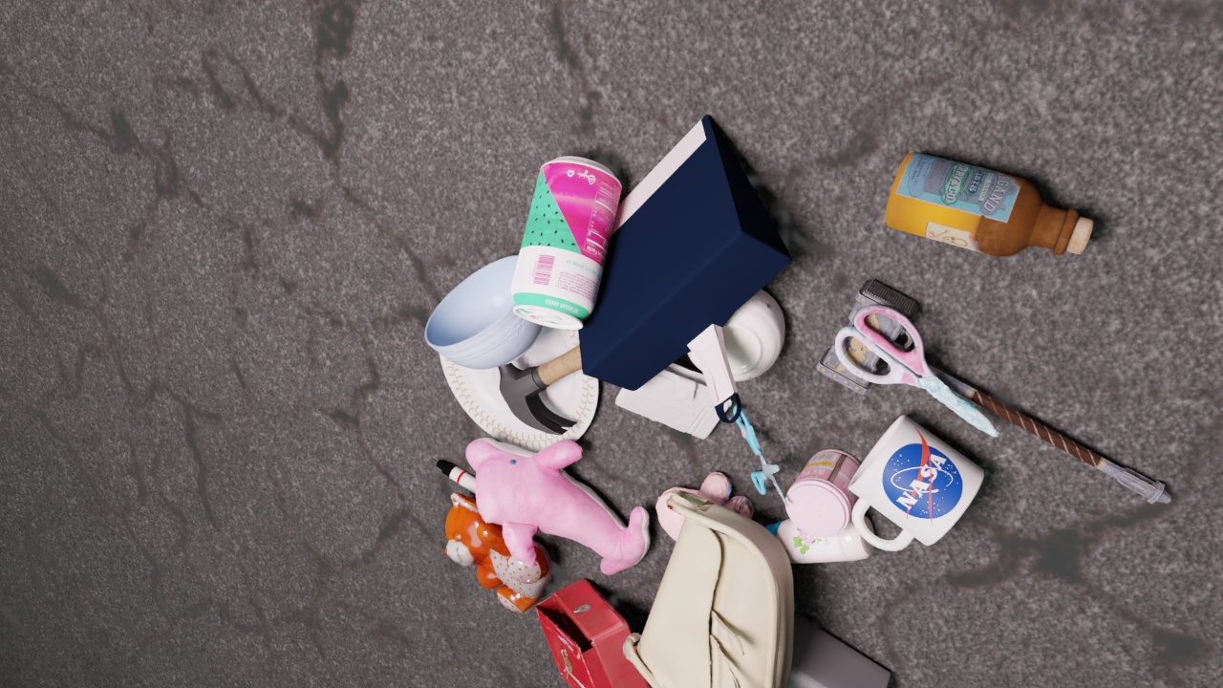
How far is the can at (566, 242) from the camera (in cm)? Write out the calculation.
Edge pixels: (586, 158), (545, 326)
True size ≈ 17.9 cm
Size in the image = sqrt((586 - 545)^2 + (326 - 158)^2) = 173 px
Focal length ≈ 880 px
Distance from the camera = focal length * true size / size in the image = 880 * 17.9 / 173 = 91.1 cm
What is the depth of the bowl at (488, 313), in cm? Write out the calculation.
Edge pixels: (441, 355), (538, 325)
True size ≈ 11.6 cm
Size in the image = sqrt((538 - 441)^2 + (355 - 325)^2) = 102 px
Distance from the camera = focal length * true size / size in the image = 880 * 11.6 / 102 = 100.1 cm
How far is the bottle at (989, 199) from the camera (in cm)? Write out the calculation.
Edge pixels: (891, 188), (1090, 239)
True size ≈ 17.3 cm
Size in the image = sqrt((1090 - 891)^2 + (239 - 188)^2) = 205 px
Distance from the camera = focal length * true size / size in the image = 880 * 17.3 / 205 = 74.3 cm
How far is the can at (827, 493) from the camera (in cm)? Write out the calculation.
Edge pixels: (822, 450), (822, 537)
True size ≈ 9.1 cm
Size in the image = 537 - 450 = 87 px
Distance from the camera = focal length * true size / size in the image = 880 * 9.1 / 87 = 92.0 cm
